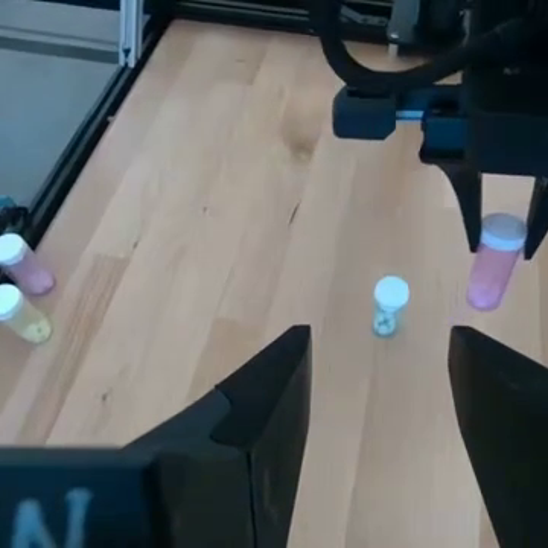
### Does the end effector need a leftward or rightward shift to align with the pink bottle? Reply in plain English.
The answer is right.

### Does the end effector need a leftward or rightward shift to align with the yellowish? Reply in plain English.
The answer is left.

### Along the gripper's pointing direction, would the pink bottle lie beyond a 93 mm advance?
yes

